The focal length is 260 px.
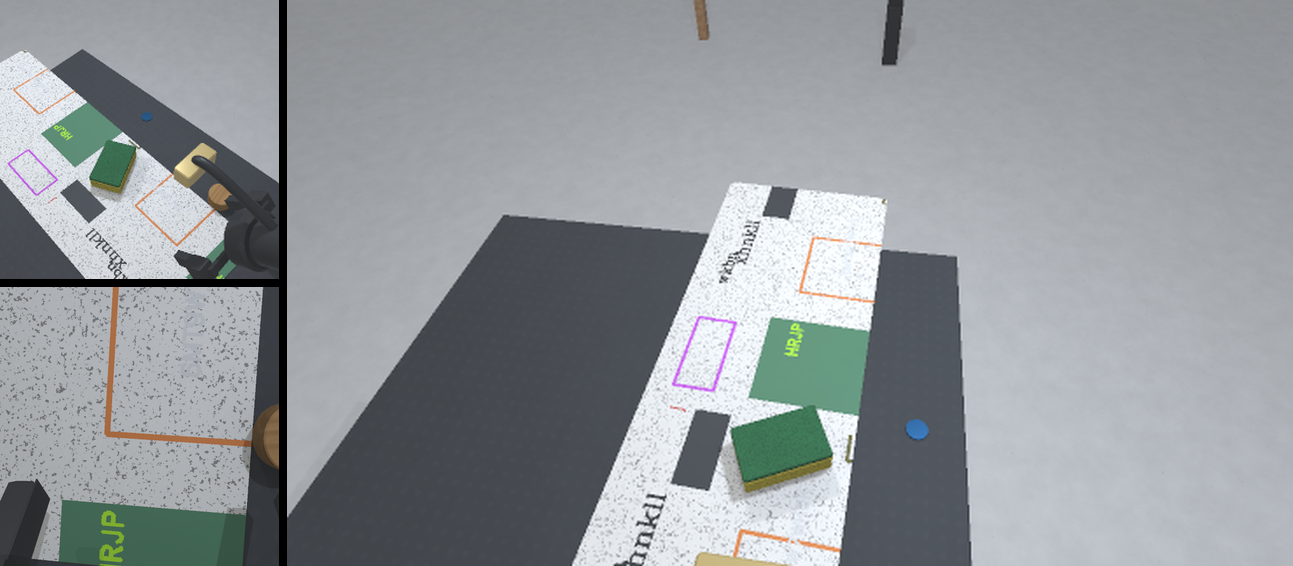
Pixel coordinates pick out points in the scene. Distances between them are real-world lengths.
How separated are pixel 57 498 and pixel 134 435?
0.07 meters

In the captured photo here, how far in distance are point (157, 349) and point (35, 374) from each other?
7.9cm

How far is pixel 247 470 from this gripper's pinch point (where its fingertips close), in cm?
6.6

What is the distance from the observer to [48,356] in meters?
0.17

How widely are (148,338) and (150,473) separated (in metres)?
0.08

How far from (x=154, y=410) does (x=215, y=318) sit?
0.220 ft

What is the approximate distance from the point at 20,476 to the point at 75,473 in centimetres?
3.6

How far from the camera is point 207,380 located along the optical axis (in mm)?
157

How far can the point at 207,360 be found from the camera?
0.514ft

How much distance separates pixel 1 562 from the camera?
95mm

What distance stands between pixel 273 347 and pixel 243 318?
0.03 metres

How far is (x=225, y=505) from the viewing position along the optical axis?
15.7cm

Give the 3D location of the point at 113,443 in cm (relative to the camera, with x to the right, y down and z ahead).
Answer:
(-1.6, 1.1, 16.4)

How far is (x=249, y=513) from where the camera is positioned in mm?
157

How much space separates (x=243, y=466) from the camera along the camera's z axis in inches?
6.13

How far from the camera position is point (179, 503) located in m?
0.16

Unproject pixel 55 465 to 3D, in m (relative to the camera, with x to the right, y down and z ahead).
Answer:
(-0.054, 0.025, 0.169)

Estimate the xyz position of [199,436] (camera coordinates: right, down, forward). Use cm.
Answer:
(3.7, 0.6, 15.8)

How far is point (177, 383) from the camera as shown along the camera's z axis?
0.522ft
